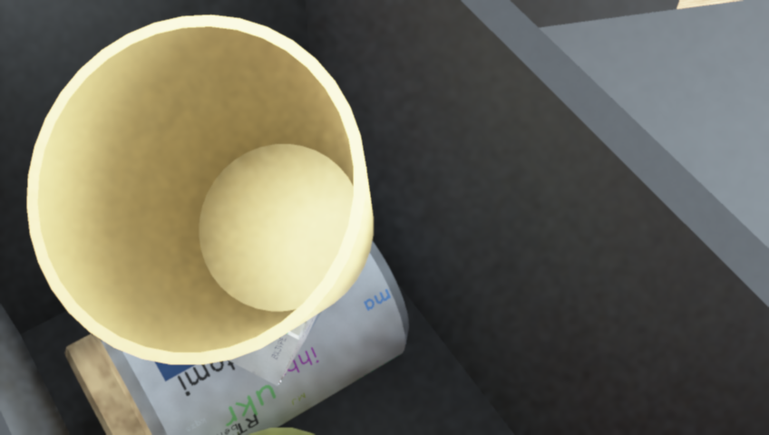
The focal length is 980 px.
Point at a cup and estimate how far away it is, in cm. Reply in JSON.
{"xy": [199, 191], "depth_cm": 33.4}
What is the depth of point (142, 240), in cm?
30.2
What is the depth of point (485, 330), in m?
0.429
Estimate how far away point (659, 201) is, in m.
0.270
